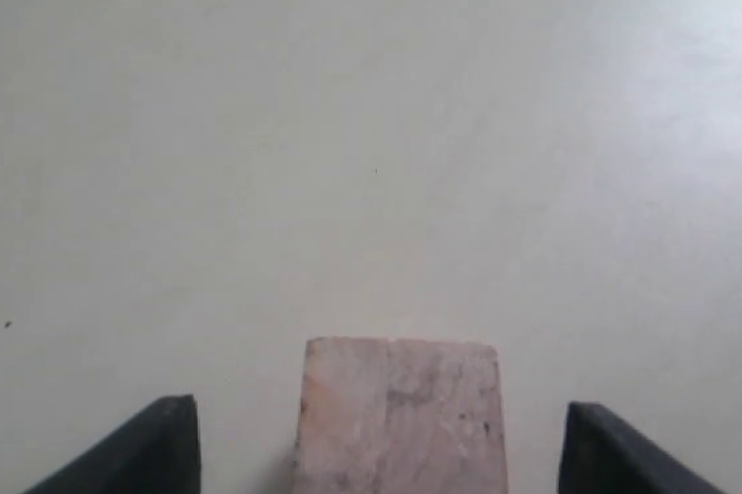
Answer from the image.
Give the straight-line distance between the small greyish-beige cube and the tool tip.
0.5 centimetres
